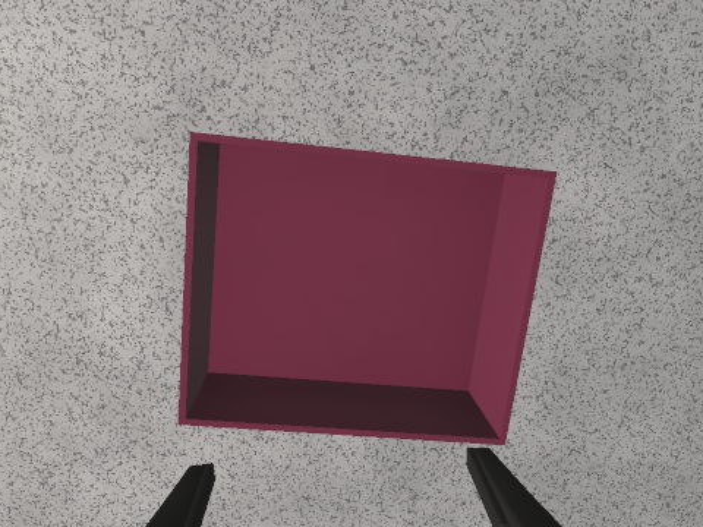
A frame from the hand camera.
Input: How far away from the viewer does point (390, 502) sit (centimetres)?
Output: 33.4 centimetres
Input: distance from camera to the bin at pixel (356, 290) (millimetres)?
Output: 298 millimetres
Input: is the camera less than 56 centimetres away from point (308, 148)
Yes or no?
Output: yes
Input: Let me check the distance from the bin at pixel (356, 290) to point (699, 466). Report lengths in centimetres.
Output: 26.8 centimetres
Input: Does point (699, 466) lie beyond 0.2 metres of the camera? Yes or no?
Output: yes
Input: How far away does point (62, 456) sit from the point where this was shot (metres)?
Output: 0.309 metres
